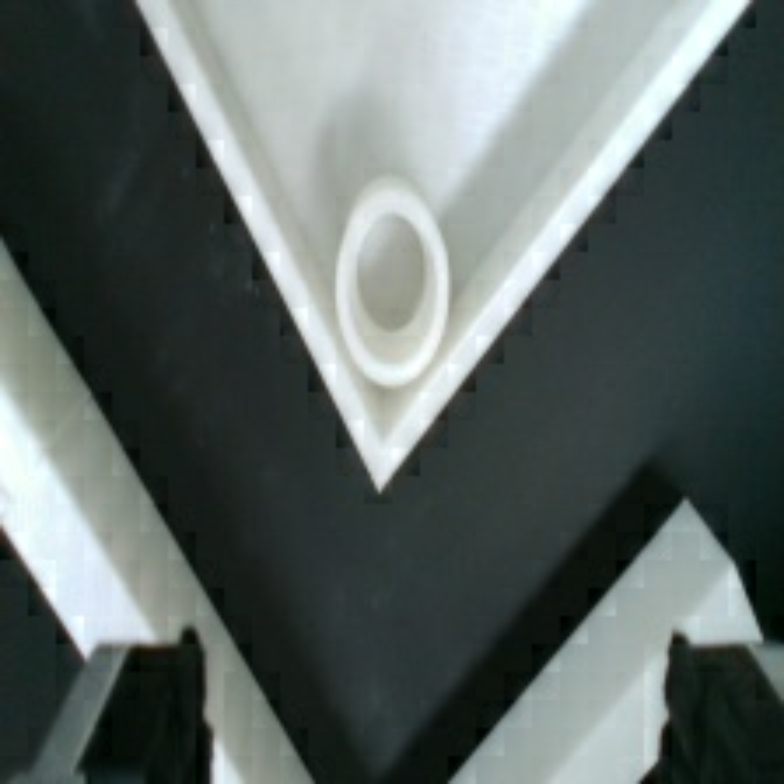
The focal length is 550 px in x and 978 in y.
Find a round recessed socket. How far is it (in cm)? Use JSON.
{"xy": [393, 264], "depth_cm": 18.4}
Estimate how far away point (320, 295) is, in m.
0.169
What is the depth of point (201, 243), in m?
0.181
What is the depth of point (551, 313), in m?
0.190
